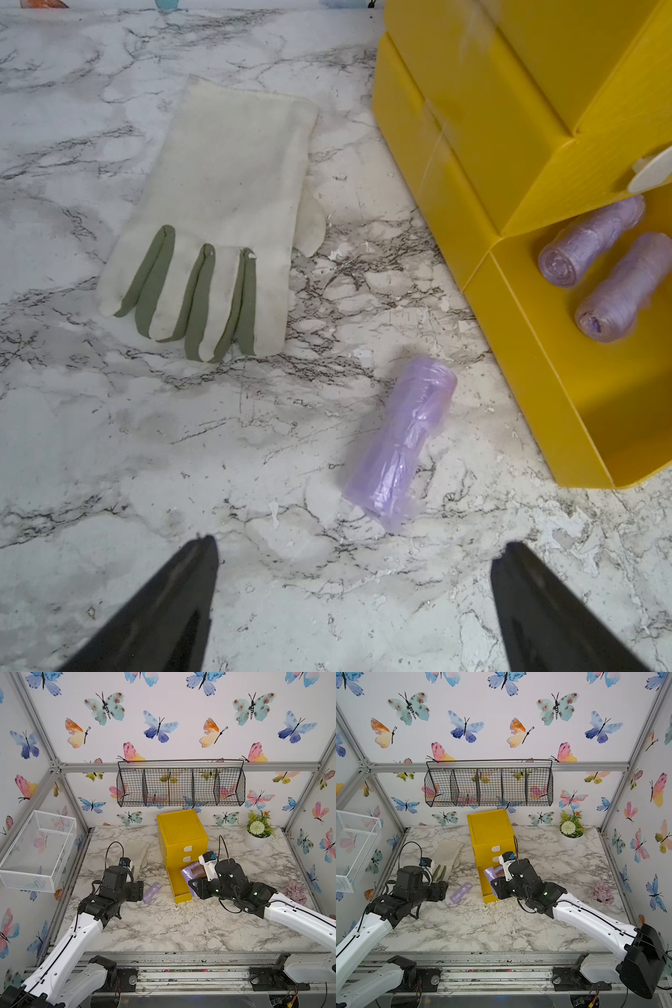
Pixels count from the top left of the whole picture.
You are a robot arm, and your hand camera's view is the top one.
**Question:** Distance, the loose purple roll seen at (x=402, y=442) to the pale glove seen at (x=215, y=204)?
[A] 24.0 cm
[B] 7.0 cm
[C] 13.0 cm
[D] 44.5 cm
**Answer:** A

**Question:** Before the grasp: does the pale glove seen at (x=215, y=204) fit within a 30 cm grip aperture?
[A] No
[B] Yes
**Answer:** B

